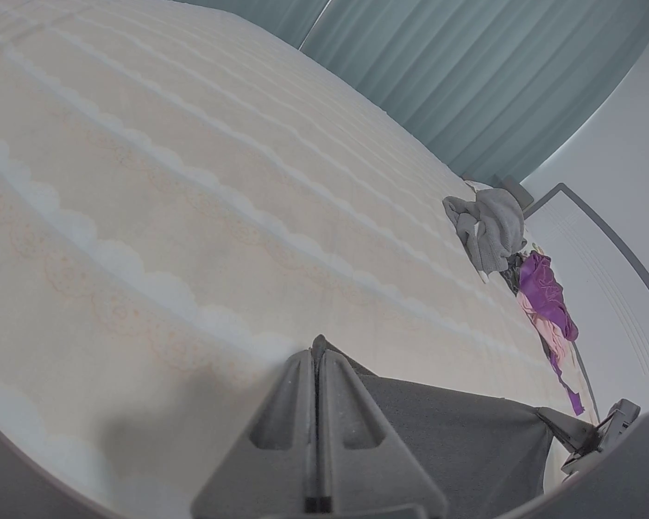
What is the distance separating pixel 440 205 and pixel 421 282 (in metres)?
0.293

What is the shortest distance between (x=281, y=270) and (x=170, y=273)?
6.2 centimetres

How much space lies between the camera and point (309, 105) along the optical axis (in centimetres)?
35.2

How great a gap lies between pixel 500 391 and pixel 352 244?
9.11 inches

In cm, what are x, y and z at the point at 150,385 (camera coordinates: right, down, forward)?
(-6.5, 5.0, 7.3)

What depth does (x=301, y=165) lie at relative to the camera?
0.221 m

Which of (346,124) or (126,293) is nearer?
(126,293)

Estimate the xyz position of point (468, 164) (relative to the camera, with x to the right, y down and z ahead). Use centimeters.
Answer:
(96.9, -61.4, 138.5)

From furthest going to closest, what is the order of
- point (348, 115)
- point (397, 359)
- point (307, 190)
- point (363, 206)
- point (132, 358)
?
point (348, 115)
point (363, 206)
point (307, 190)
point (397, 359)
point (132, 358)

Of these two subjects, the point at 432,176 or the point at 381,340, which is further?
the point at 432,176

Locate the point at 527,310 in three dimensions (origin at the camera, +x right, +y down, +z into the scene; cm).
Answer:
(46.9, 13.0, 45.4)

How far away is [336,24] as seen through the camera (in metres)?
0.934

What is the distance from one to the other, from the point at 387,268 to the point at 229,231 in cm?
13.5

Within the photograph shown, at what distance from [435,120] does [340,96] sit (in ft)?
3.190

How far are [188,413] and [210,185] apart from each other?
0.128 m

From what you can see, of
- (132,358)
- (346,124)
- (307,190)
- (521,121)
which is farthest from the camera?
(521,121)

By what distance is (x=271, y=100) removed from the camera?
0.278 meters

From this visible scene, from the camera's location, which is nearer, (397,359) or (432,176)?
(397,359)

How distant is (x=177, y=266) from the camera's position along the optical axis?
10.4cm

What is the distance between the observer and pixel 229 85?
238 mm

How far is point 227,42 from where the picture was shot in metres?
0.349

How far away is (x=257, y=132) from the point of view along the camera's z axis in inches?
8.31

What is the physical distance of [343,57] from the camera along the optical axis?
106.1 centimetres
